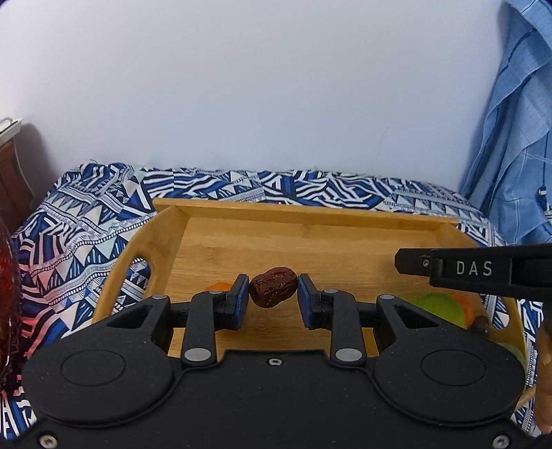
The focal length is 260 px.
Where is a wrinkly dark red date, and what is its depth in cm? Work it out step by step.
Pixel: (275, 286)
Edges: (266, 272), (281, 301)
Apparent size = sqrt((281 - 266)**2 + (301 - 272)**2) = 33 px
Actual size ~ 2.0 cm
Distance from the camera = focal length * actual size / apparent size = 260 * 2.0 / 33 = 15.8 cm
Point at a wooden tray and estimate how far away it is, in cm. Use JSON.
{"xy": [196, 244], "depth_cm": 24.1}
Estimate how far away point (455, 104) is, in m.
0.376
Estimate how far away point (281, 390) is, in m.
0.049
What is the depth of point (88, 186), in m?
0.345
